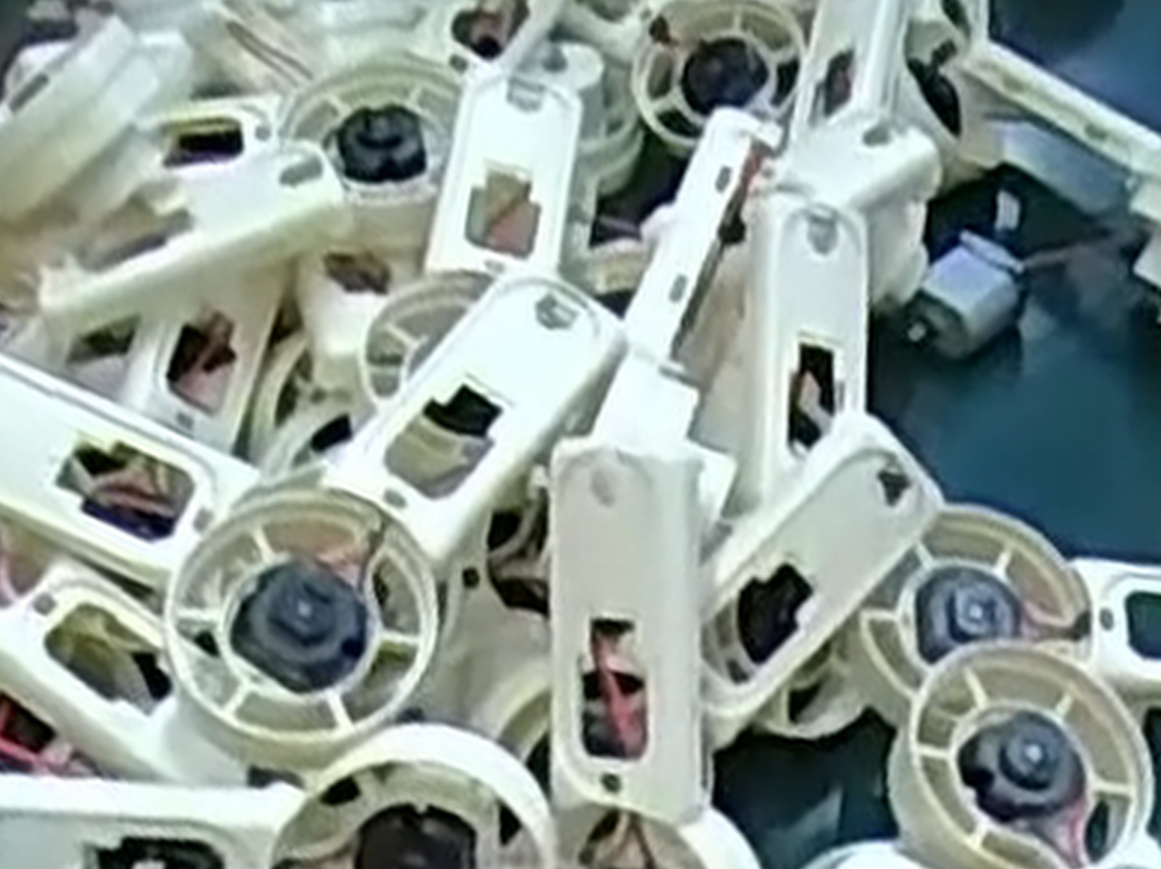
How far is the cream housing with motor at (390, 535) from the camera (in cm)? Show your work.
Edges: (610, 312), (206, 720)
True span ~ 9.1 cm
Span in pixels = sqrt((610 - 206)**2 + (720 - 312)**2) = 574 px
Focal length ~ 2310 px
Depth = focal length * true span / span in pixels = 2310 * 9.1 / 574 = 36.6 cm
